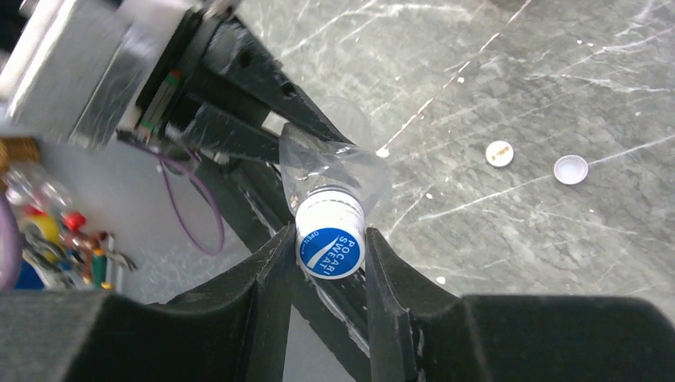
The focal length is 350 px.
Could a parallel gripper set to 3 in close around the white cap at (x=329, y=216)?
yes
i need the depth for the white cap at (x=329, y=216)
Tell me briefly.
The z-distance from the camera to the white cap at (x=329, y=216) is 13 cm.
